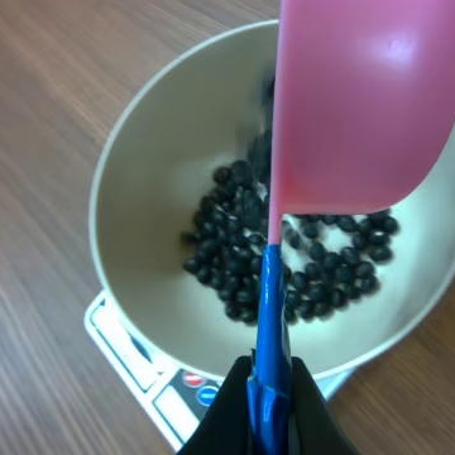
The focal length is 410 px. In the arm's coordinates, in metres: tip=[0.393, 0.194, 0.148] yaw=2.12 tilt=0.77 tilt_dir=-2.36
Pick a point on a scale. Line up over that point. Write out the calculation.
Scale: pixel (172, 392)
Where the gripper would land: (329, 369)
Error right in the picture ≈ -0.092 m
Error up in the picture ≈ -0.014 m
Picture right, in the arm's axes = (cos(yaw), sin(yaw)) = (cos(2.12), sin(2.12)) = (-0.522, 0.853)
Picture up, in the arm's axes = (-sin(yaw), cos(yaw)) = (-0.853, -0.522)
Move = error right × picture right + error up × picture up = -0.092 × (-0.522, 0.853) + (-0.014) × (-0.853, -0.522) = (0.060, -0.071) m
New position = tip + move = (0.393, 0.194) + (0.060, -0.071) = (0.453, 0.123) m
Distance to move = √(0.060² + (-0.071)²) = 0.093 m
Lined up already (within 0.02 m)? 0.093 ≥ 0.02, so no
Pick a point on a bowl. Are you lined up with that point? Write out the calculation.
Bowl: pixel (192, 115)
Where the gripper would land: (329, 369)
Error right in the picture ≈ -0.064 m
Error up in the picture ≈ 0.132 m
Picture right, in the arm's axes = (cos(yaw), sin(yaw)) = (cos(2.12), sin(2.12)) = (-0.522, 0.853)
Picture up, in the arm's axes = (-sin(yaw), cos(yaw)) = (-0.853, -0.522)
Move = error right × picture right + error up × picture up = -0.064 × (-0.522, 0.853) + 0.132 × (-0.853, -0.522) = (-0.079, -0.123) m
New position = tip + move = (0.393, 0.194) + (-0.079, -0.123) = (0.314, 0.071) m
Distance to move = √((-0.079)² + (-0.123)²) = 0.146 m
Lined up (within 0.02 m)? 0.146 ≥ 0.02, so no
